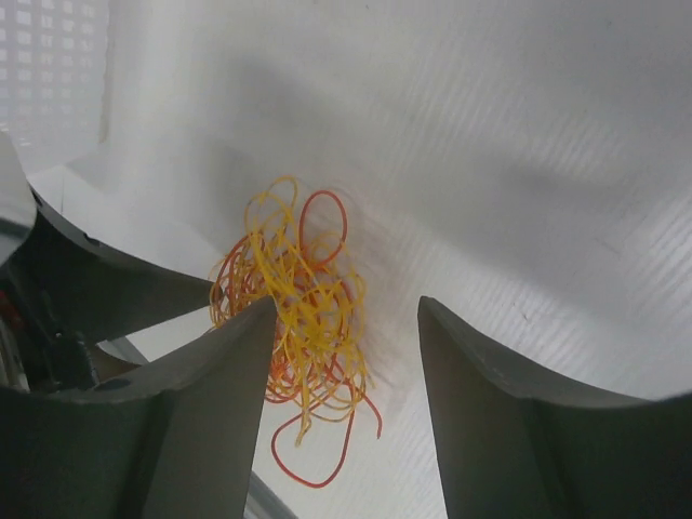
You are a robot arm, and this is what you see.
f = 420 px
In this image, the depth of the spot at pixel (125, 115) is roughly 0.30 meters.
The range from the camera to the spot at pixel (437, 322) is 0.12 meters.
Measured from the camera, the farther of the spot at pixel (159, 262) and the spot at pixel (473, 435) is the spot at pixel (159, 262).
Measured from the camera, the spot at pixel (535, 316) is 0.18 meters away.
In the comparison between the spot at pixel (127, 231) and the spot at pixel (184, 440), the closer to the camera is the spot at pixel (184, 440).
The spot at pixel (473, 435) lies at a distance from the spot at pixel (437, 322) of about 0.04 meters.
